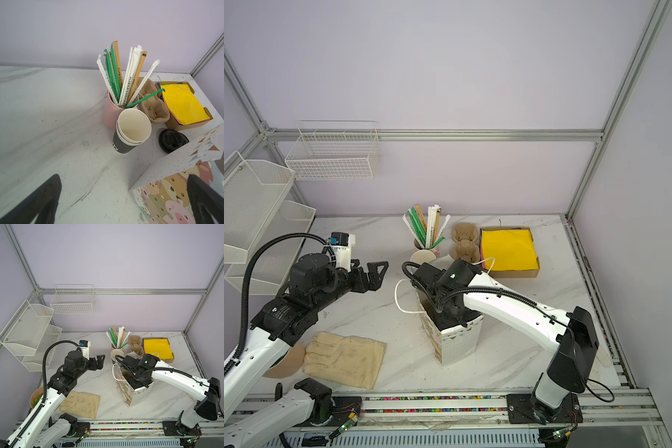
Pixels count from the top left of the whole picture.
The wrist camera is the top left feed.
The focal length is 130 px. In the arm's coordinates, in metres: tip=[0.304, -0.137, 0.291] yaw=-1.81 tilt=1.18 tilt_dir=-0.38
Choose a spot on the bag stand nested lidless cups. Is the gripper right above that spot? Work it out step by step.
Bag stand nested lidless cups: pixel (132, 129)
Where the gripper would land: (91, 208)
Gap right in the picture ~ 0.084 m
Gap up in the picture ~ 0.177 m
Picture right, in the arm's axes = (cos(yaw), sin(yaw)) = (cos(-1.81), sin(-1.81)) = (-0.237, -0.972)
Picture up, in the arm's axes = (-sin(yaw), cos(yaw)) = (0.972, -0.237)
Move = gap right * picture right + gap up * picture up = 0.084 * (-0.237, -0.972) + 0.177 * (0.972, -0.237) = (0.152, -0.124) m
Target = tip + move = (0.304, -0.137) + (0.152, -0.124) = (0.456, -0.261) m
Length of the move = sqrt(0.152**2 + (-0.124)**2) = 0.196 m
Lined up (within 0.02 m)? 0.196 >= 0.02, so no
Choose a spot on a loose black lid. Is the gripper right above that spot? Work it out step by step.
Loose black lid: pixel (173, 140)
Where the gripper would land: (91, 208)
Gap right in the picture ~ 0.250 m
Gap up in the picture ~ 0.183 m
Picture right, in the arm's axes = (cos(yaw), sin(yaw)) = (cos(-1.81), sin(-1.81)) = (-0.237, -0.972)
Picture up, in the arm's axes = (-sin(yaw), cos(yaw)) = (0.972, -0.237)
Move = gap right * picture right + gap up * picture up = 0.250 * (-0.237, -0.972) + 0.183 * (0.972, -0.237) = (0.119, -0.286) m
Target = tip + move = (0.304, -0.137) + (0.119, -0.286) = (0.423, -0.423) m
Length of the move = sqrt(0.119**2 + (-0.286)**2) = 0.310 m
Lined up (within 0.02 m)? 0.310 >= 0.02, so no
